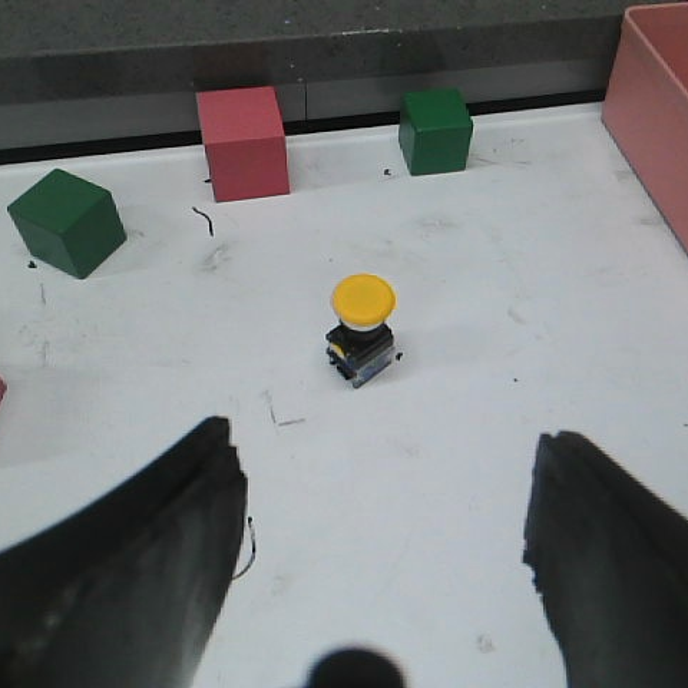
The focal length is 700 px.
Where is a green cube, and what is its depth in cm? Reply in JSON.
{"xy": [66, 221], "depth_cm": 46.8}
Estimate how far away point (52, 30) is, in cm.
51.4
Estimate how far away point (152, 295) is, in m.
0.496
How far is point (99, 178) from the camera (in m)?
0.558
